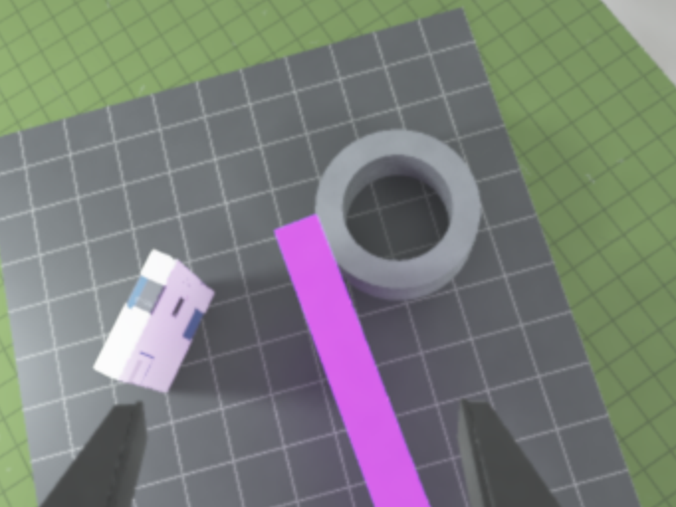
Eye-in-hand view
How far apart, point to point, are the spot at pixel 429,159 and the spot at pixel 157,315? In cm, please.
21 cm
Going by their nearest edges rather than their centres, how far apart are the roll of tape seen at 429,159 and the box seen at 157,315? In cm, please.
9 cm
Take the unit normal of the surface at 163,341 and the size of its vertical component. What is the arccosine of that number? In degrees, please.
90°
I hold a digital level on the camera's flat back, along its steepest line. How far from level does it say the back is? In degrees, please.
13°
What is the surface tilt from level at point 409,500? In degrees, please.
0°
